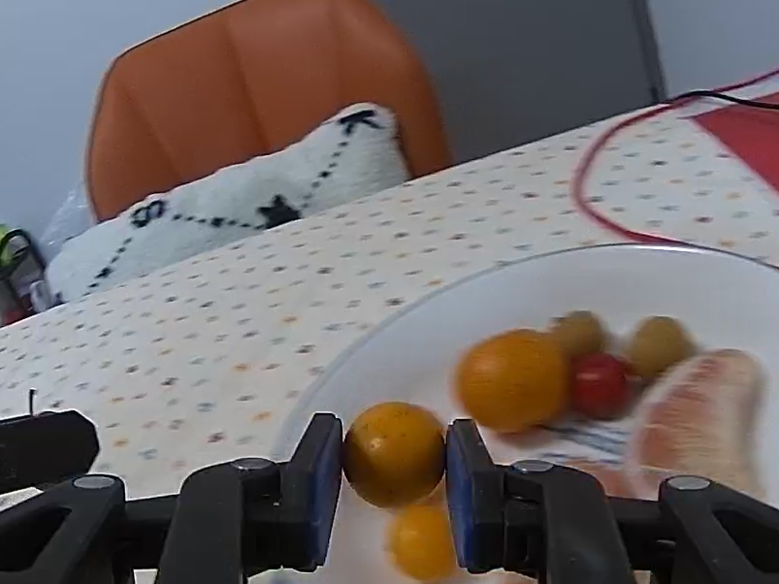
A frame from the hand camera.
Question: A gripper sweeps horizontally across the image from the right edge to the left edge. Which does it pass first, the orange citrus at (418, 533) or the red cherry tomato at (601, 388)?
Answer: the red cherry tomato

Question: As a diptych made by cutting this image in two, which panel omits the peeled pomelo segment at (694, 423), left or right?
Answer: left

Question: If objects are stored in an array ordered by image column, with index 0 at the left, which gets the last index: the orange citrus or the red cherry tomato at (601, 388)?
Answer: the red cherry tomato

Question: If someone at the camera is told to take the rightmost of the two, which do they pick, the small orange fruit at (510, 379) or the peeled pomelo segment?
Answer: the peeled pomelo segment

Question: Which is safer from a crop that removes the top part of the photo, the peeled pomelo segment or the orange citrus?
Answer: the orange citrus

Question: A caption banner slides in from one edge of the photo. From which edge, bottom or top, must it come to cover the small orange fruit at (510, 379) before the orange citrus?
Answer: top

